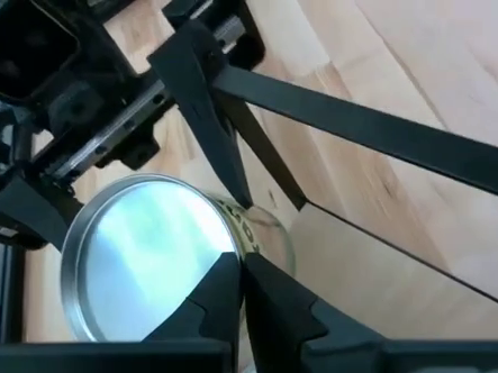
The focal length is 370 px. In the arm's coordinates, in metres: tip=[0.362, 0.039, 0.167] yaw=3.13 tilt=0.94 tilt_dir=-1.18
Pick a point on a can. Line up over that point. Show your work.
Can: at (154, 228)
Spot straight below the gripper: (347, 340)
Offset right in the image ≈ -0.032 m
Offset up in the image ≈ 0.020 m
Image right, in the arm's axes = (cos(yaw), sin(yaw)) = (cos(3.13), sin(3.13)) = (-1.000, 0.012)
Image up, in the arm's axes = (-sin(yaw), cos(yaw)) = (-0.012, -1.000)
Move = offset right · image right + offset up · image up = -0.032 · (-1.000, 0.012) + 0.020 · (-0.012, -1.000) = (0.032, -0.020) m
New position = tip + move = (0.362, 0.039) + (0.032, -0.020) = (0.394, 0.019) m
Length of the move = √(0.032² + (-0.020)²) = 0.038 m
Lined up already (within 0.02 m)? 0.038 ≥ 0.02, so no
